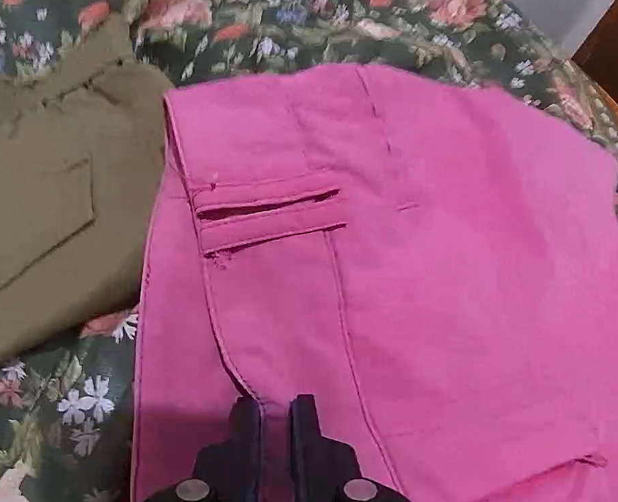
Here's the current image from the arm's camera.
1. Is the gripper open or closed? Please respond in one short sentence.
The gripper is slightly open, with a narrow gap between its jaws.
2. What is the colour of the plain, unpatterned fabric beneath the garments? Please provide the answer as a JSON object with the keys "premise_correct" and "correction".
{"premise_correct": false, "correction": "The fabric beneath the garments is not plain; it has a floral pattern on a dark green background."}
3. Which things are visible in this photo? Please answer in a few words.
Pink garment, olive garment, floral fabric, gripper jaws.
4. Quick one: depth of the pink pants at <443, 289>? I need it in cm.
I'd estimate 14.0 centimeters.
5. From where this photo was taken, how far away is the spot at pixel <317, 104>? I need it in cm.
I'd say 15.1 centimeters.
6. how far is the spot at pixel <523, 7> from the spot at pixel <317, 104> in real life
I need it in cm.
My estimate is 205.3 centimeters.
